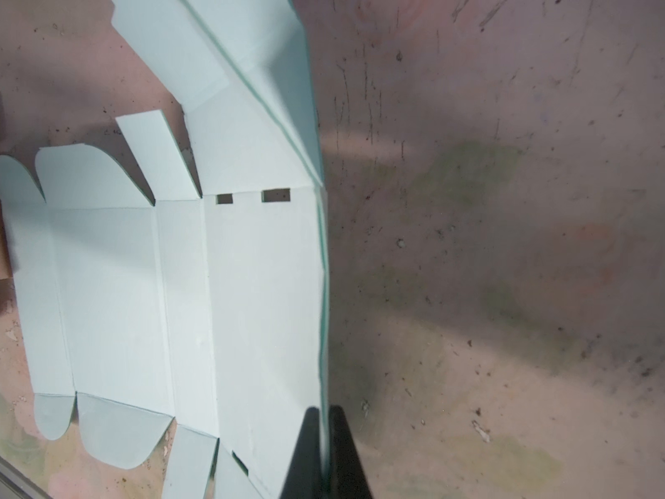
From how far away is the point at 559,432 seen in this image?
0.450 ft

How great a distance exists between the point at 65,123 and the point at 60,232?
3.18 inches

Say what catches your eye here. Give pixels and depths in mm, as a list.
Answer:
- flat sheet [252,281]: 126 mm

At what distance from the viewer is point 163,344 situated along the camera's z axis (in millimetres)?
176

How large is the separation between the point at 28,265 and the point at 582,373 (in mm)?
361

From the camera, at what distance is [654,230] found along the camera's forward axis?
12.6 cm

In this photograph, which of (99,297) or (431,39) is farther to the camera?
(99,297)

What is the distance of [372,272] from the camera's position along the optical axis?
156 millimetres

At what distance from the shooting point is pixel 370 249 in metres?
0.156

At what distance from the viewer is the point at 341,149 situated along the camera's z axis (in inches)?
6.20

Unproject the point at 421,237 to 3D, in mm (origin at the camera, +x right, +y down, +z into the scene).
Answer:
(46, -5, 149)

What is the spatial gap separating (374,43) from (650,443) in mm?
219

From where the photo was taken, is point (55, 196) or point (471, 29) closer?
point (471, 29)

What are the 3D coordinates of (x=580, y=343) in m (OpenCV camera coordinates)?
(0.115, 0.041, 0.134)

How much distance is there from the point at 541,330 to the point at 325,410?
0.113 metres

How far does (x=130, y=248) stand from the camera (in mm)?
174

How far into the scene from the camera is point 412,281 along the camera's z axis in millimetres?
151

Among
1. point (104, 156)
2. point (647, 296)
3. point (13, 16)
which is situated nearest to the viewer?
point (647, 296)
